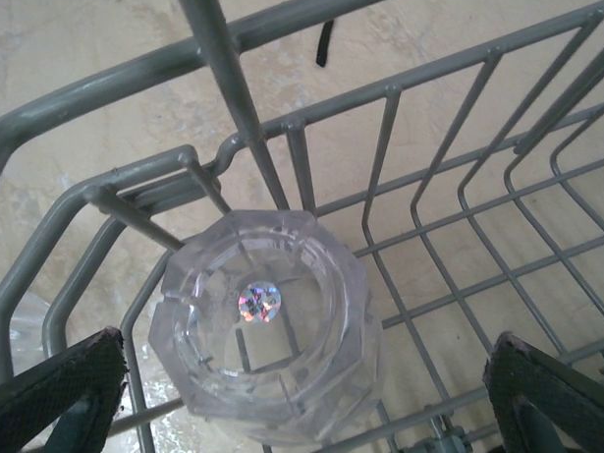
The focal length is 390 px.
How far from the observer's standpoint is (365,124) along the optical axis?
279 millimetres

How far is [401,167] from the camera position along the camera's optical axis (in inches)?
10.52

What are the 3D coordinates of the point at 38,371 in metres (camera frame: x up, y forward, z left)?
(-0.026, 0.070, 0.048)

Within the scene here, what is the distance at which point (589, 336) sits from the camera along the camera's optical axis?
0.22 m

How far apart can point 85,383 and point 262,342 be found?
4.5 cm

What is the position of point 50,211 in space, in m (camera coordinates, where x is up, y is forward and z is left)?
(0.004, 0.098, 0.064)

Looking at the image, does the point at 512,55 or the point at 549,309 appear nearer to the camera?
the point at 549,309

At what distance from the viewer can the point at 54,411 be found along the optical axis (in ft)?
0.23

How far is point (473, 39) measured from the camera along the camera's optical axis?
0.972ft

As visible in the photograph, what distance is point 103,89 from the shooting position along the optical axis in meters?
0.06

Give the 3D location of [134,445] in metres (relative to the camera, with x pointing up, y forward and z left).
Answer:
(-0.127, 0.224, 0.097)

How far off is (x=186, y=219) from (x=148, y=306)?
2.41 inches

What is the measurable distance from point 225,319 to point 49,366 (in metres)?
0.05

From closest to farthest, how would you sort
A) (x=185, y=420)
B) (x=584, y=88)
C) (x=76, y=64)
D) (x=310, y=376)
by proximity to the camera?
1. (x=310, y=376)
2. (x=584, y=88)
3. (x=185, y=420)
4. (x=76, y=64)

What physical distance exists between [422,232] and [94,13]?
0.33m

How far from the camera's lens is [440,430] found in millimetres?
181

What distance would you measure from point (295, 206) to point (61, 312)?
6.66 inches

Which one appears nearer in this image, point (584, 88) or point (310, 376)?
point (310, 376)

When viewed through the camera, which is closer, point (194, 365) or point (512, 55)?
point (194, 365)

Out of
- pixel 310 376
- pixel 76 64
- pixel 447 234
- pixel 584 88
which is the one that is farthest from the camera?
pixel 76 64

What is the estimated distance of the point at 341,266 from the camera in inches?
4.48

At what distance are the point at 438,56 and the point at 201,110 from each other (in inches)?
7.32

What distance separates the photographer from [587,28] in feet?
0.35
